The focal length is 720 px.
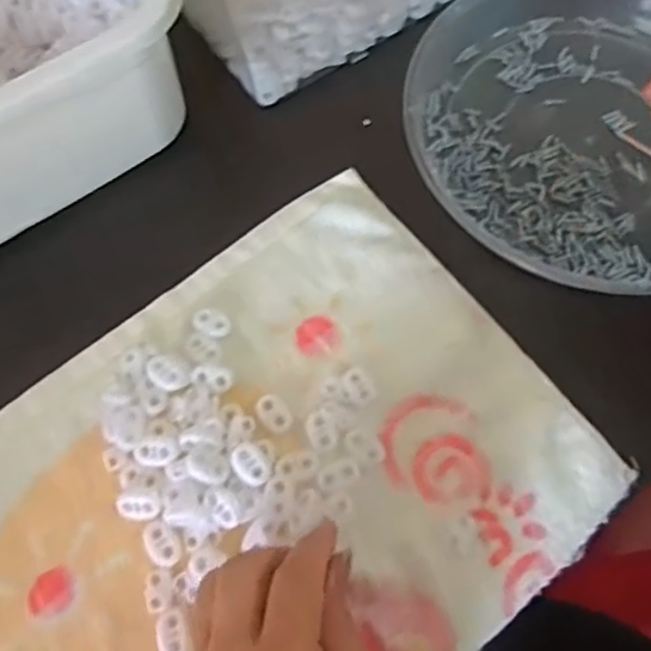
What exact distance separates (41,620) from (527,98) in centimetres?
40.1

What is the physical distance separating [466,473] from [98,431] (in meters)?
0.191

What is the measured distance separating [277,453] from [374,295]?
100 millimetres

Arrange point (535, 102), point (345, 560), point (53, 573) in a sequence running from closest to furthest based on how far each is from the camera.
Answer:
point (345, 560) → point (53, 573) → point (535, 102)

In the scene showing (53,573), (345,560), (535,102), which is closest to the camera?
(345,560)

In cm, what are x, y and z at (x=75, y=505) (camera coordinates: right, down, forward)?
(-12.4, 8.8, 38.0)

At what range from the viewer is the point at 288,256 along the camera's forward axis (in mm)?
422

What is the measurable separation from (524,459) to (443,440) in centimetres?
4.3

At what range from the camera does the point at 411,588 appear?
357 millimetres

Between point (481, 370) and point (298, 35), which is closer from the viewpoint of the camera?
point (481, 370)

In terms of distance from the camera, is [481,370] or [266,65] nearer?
[481,370]

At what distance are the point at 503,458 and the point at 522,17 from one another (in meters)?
0.302

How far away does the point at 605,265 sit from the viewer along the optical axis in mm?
405

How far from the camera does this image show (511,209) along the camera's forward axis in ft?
1.382

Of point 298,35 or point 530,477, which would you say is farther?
point 298,35

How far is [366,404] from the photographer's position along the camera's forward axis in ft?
1.260

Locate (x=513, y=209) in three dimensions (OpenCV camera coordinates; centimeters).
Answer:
(11.4, -7.1, 42.1)

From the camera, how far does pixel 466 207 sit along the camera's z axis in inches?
16.56

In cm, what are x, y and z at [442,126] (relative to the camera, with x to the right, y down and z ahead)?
(7.6, -12.9, 44.5)

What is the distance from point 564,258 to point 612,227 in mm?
37

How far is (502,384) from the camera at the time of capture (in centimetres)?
38.6

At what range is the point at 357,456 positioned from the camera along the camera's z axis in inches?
14.85

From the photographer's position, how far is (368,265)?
1.356ft
